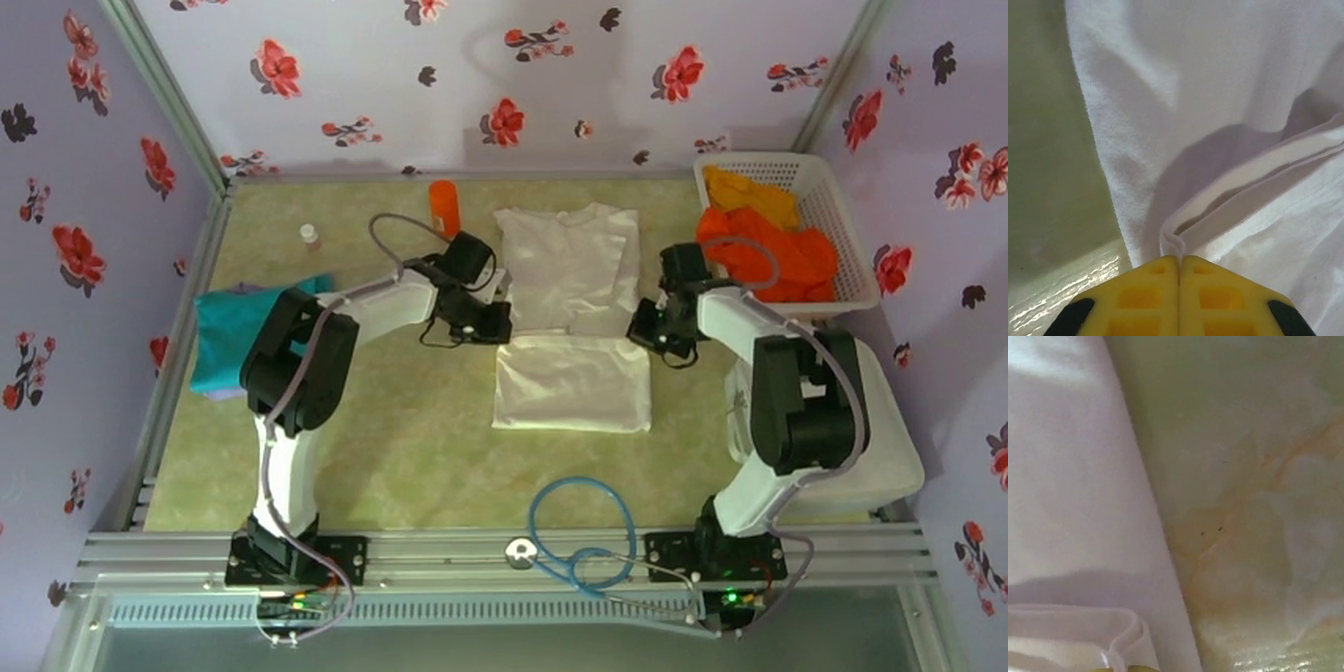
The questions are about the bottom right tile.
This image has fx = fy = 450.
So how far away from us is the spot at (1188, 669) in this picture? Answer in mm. 112 mm
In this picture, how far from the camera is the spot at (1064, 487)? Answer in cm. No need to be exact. 11 cm
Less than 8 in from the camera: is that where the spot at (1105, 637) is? yes
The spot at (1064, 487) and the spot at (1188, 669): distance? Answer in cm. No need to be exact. 6 cm
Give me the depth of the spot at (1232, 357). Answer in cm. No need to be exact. 10 cm
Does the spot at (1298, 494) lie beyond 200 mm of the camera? no
